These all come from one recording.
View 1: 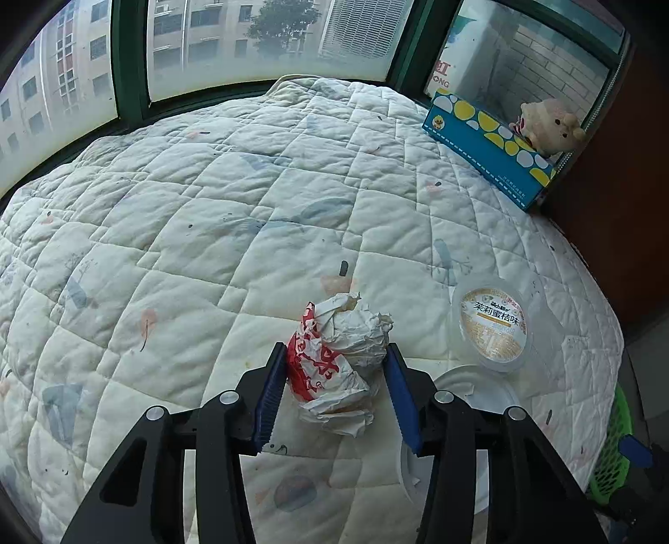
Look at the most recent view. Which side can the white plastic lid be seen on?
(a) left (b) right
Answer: b
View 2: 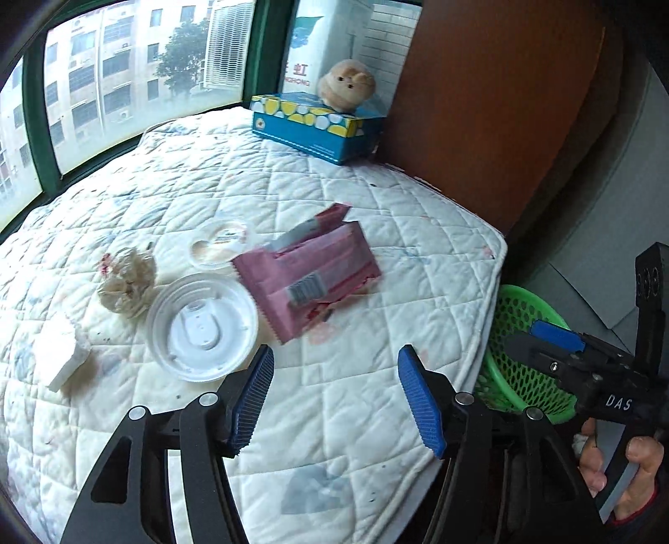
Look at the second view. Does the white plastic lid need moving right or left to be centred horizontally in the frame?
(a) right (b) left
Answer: a
